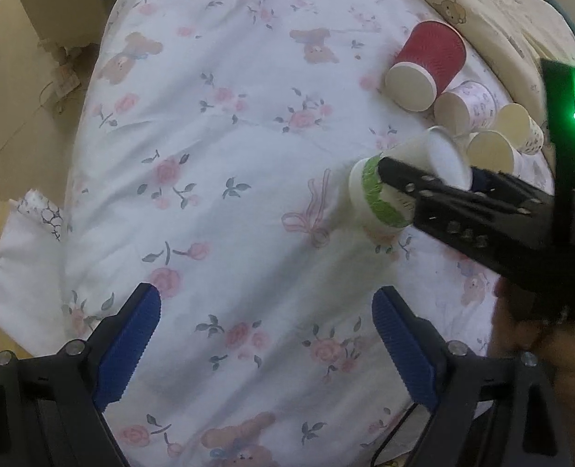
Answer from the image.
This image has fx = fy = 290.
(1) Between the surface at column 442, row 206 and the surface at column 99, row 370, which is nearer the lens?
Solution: The surface at column 99, row 370
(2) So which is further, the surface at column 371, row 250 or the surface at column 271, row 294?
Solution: The surface at column 371, row 250
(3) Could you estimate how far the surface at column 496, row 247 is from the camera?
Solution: 10.3 cm
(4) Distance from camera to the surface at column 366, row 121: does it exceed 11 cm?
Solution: Yes
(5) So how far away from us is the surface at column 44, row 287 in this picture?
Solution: 40.1 cm
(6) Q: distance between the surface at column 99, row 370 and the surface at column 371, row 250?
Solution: 21.8 cm
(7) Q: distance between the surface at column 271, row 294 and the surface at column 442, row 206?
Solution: 12.7 cm
